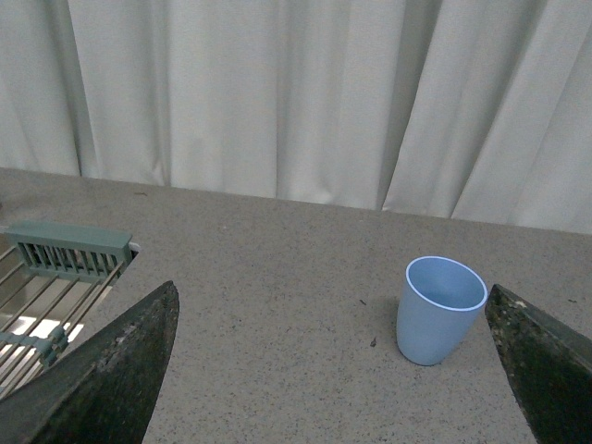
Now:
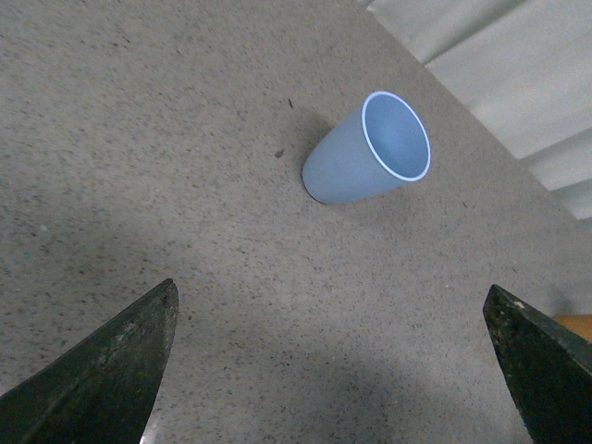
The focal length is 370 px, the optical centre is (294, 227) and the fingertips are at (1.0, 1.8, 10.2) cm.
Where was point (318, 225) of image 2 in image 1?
[438, 386]
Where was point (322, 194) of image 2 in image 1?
[424, 357]
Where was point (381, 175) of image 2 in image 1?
[451, 316]
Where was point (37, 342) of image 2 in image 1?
out of view
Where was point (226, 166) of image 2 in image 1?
[337, 372]
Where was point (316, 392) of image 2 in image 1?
out of view
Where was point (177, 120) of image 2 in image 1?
[289, 356]
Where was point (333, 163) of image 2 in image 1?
[412, 327]
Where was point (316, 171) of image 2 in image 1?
[406, 341]
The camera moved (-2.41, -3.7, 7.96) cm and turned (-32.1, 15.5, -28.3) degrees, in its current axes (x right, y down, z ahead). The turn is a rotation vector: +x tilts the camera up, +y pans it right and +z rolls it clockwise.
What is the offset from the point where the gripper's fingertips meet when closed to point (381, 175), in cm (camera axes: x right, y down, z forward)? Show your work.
Match in image 1: (451, 316)
Lens distortion: small
With the camera's turn undone = (451, 316) rotated by (32.1, -15.5, 28.3) degrees = (337, 148)
Parallax in x = 337 - 381 = -44 px
Pixels from centre = 337 - 294 = 43 px
Depth = (focal length * move right - pixels from centre * move ahead) / parallax = (370 * (-2.41) - 43 * 7.96) / (-44) = (-891.7 - 342.28) / (-44) = -1233.98 / (-44) = 28.0 cm
Right of the camera = (x - centre x) * depth / focal length = (381 - 294) * 28.0 / 370 = 6.6 cm
Down from the camera = (y - centre y) * depth / focal length = (175 - 227) * 28.0 / 370 = -3.9 cm
Offset = (right, down, depth) - fingertips = (6.6, -3.9, 28.0) - (1.0, 1.8, 10.2) = (5.6, -5.7, 17.8) cm
Between the fingers? no
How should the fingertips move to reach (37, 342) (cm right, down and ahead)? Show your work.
Match in image 1: out of view, so can't triangulate
Depth by eye ~ 21.7 cm
Right of the camera ~ -15.3 cm
Down from the camera ~ 6.9 cm
Offset = (right, down, depth) - fingertips = (-15.3, 6.9, 21.7) - (1.0, 1.8, 10.2) = (-16.3, 5.1, 11.5) cm
Between the fingers? no
